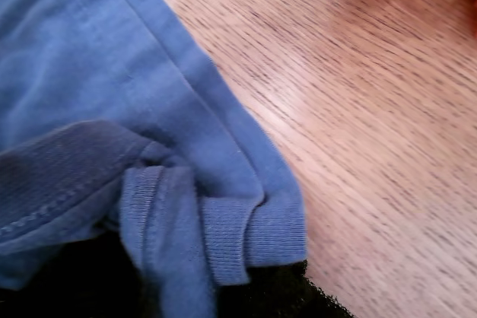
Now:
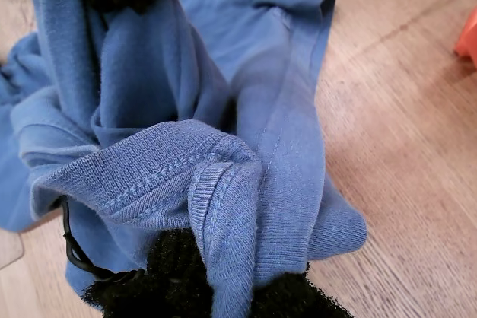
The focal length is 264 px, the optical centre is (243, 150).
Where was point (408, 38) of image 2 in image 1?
out of view
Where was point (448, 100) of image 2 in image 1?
out of view
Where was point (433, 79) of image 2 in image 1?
out of view
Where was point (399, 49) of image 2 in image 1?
out of view
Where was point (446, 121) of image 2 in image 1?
out of view
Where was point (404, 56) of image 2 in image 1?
out of view
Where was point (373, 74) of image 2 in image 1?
out of view
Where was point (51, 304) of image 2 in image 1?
out of view
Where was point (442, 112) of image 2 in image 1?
out of view
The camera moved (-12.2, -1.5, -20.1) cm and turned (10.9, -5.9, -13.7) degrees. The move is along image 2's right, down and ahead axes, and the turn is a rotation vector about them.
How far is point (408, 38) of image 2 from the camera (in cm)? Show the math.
Same point in image 1: out of view, so can't triangulate
Estimated depth ≈ 27.6 cm
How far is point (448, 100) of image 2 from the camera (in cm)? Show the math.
Same point in image 1: out of view, so can't triangulate
Estimated depth ≈ 25.4 cm
